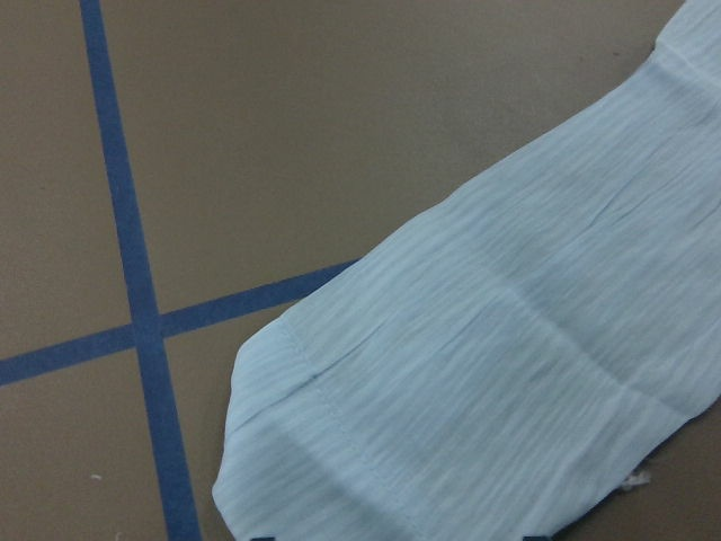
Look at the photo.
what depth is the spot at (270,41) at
0.271 meters
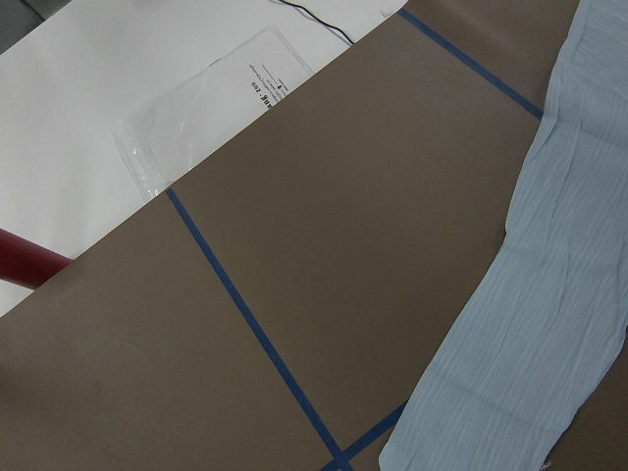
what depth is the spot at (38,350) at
0.572 meters
